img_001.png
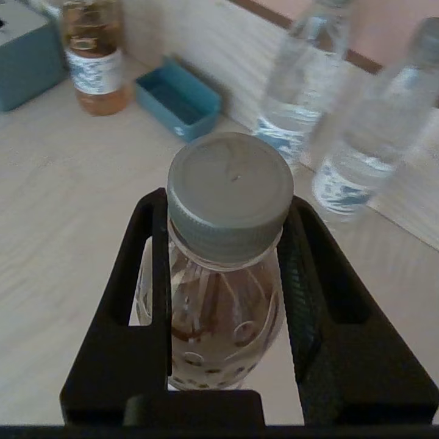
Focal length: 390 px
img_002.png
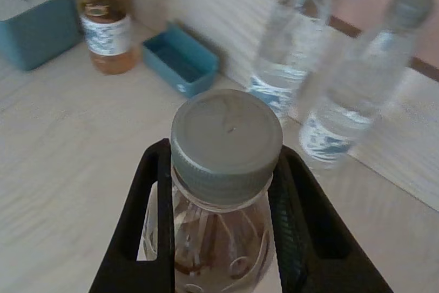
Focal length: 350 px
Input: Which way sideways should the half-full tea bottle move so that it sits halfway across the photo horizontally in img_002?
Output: Right
